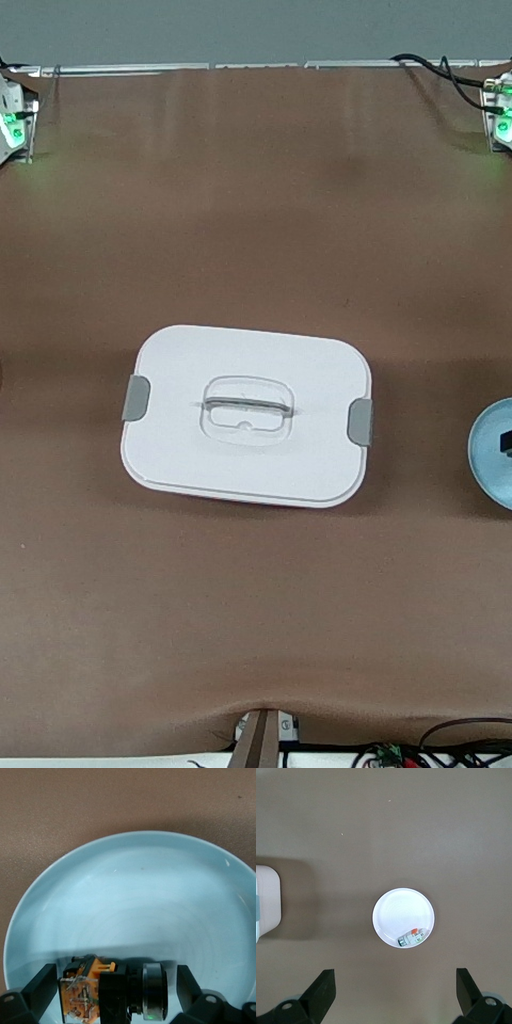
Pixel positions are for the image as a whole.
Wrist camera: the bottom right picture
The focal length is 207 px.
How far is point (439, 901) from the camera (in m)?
0.624
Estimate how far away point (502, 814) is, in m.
0.583
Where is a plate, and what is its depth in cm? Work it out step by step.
Pixel: (397, 912)
Opposite edges: (372, 918), (434, 918)
Apparent size = 434 - 372 = 62 px
Actual size ≈ 18.6 cm
Depth = focal length · actual size / apparent size = 207 · 18.6 / 62 = 62.1 cm
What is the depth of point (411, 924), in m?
0.633
